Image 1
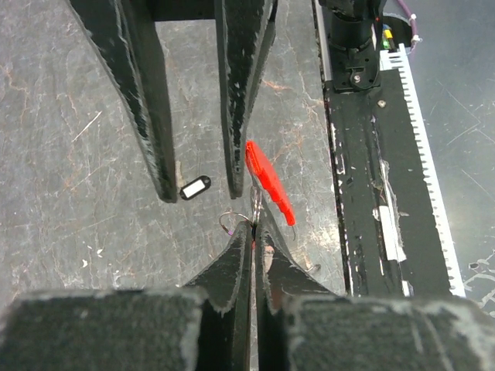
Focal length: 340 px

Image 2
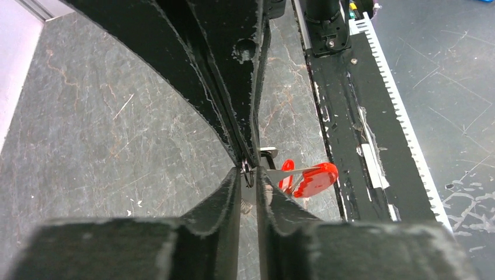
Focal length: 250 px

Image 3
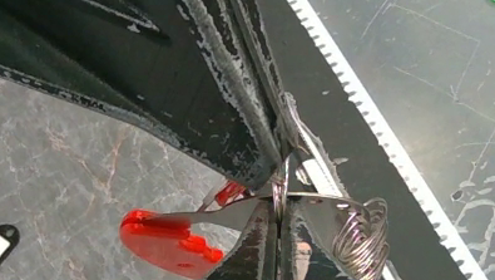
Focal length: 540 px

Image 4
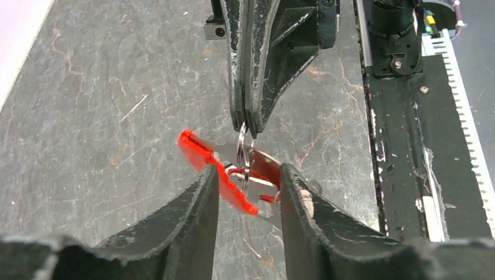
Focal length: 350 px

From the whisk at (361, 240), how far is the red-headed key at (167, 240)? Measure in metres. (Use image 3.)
0.060 metres.
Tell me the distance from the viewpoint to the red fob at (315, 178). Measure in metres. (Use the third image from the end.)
0.189 metres.
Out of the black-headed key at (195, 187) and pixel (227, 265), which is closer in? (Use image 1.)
Pixel (227, 265).
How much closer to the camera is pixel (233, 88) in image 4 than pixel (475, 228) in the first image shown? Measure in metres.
0.257 metres.
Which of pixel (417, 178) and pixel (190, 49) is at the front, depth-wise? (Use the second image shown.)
Pixel (190, 49).
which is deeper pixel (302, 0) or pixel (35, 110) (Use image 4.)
Pixel (35, 110).
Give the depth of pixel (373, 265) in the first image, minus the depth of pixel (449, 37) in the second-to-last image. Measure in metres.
-0.071 metres.
